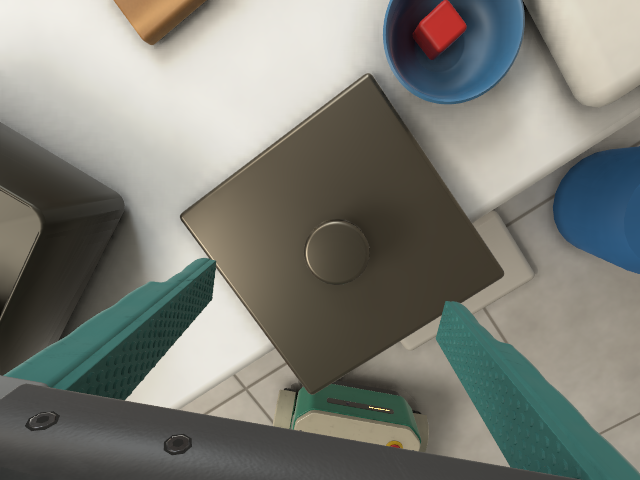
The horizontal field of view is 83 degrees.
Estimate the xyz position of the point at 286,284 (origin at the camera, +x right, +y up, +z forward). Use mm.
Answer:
(-33, -44, 359)

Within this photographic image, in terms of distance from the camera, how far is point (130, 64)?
1.124ft

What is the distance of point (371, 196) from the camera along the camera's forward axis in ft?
1.12

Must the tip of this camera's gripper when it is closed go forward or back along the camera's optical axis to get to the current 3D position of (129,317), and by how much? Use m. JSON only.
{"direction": "back", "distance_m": 0.082}

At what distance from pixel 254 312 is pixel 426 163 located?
219mm

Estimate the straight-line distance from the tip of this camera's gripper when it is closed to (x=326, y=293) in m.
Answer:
0.15

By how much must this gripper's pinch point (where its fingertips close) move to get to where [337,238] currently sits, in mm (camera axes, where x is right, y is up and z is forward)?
(10, 35, 98)

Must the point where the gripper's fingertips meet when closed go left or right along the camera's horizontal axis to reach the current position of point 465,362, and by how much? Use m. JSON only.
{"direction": "right", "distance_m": 0.062}

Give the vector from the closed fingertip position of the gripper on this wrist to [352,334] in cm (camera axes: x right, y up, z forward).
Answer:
(2.8, -6.0, 15.5)

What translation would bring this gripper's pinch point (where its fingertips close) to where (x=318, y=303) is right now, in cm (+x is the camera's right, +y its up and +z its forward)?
(-0.6, -2.9, 15.4)

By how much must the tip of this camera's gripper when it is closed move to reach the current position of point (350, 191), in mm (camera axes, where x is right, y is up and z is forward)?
(24, 79, 136)

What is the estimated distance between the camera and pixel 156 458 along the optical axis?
0.06 m

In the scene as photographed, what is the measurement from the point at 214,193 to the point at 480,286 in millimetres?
269

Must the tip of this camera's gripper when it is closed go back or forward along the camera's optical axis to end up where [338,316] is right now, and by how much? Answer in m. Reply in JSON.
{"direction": "forward", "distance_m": 0.154}

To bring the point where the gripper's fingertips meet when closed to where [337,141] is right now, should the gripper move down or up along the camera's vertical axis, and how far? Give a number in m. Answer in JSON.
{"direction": "up", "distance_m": 0.125}

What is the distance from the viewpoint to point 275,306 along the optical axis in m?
0.36

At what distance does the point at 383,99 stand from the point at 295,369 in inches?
10.81

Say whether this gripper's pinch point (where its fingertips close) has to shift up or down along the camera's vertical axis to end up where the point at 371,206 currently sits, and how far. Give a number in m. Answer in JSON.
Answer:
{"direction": "up", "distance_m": 0.065}

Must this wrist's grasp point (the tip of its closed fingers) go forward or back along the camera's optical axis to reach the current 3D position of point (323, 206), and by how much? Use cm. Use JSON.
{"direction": "forward", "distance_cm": 14.0}

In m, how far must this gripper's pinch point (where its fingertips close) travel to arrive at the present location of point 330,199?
0.16
